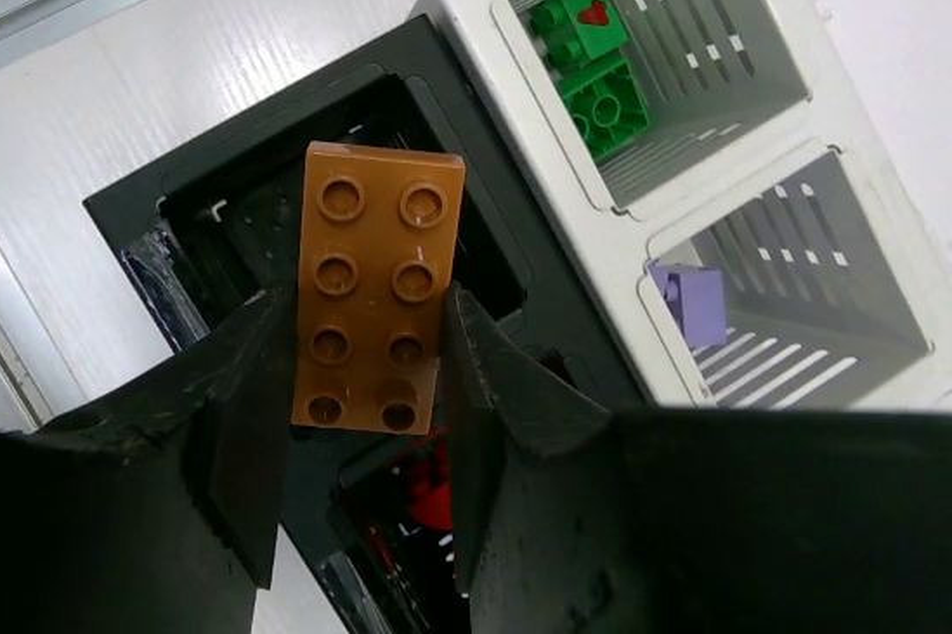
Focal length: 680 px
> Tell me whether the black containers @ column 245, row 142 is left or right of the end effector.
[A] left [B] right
A
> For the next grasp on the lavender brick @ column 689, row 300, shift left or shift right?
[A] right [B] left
A
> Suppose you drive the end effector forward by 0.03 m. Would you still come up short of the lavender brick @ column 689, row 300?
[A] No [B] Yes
B
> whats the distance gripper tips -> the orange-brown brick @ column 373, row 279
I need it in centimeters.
1.1 cm
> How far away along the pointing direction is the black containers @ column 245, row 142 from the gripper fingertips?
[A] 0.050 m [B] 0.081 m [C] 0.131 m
A
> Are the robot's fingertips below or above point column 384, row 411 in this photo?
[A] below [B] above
B
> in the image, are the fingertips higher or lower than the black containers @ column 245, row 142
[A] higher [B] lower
B
